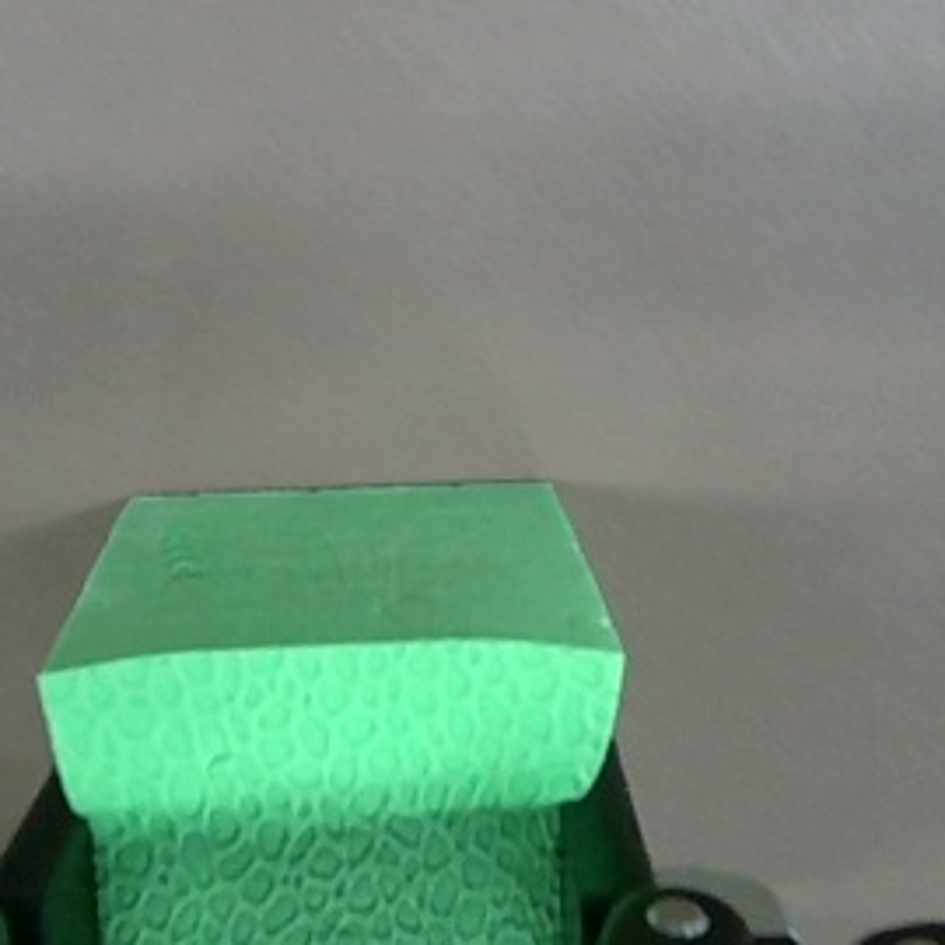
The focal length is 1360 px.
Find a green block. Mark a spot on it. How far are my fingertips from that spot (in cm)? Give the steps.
Where the fingertips would meet: pixel (339, 799), depth ~ 16.4 cm
Green block: pixel (330, 705), depth ~ 13.2 cm
Ahead = object depth - fingertip depth = 13.2 - 16.4 = -3.2 cm
Right of the fingertips ~ 0.1 cm
Down from the fingertips ~ -2.1 cm
Distance = sqrt(ahead**2 + right**2 + down**2) = sqrt((-3.2)**2 + 0.1**2 + (-2.1)**2) = 3.8 cm
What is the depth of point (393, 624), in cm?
13.7
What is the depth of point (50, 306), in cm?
18.9
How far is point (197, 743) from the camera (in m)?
0.133
